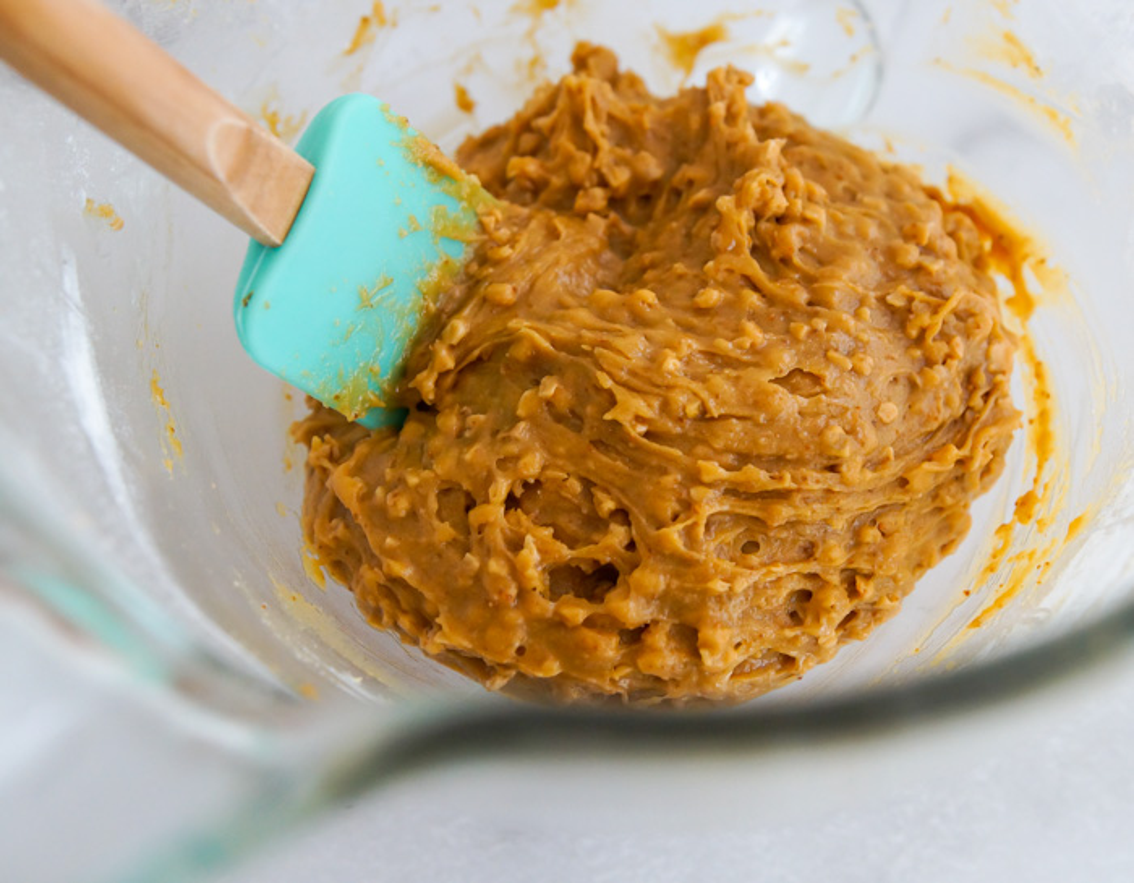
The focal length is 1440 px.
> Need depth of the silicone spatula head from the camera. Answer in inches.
Approximately 11 inches.
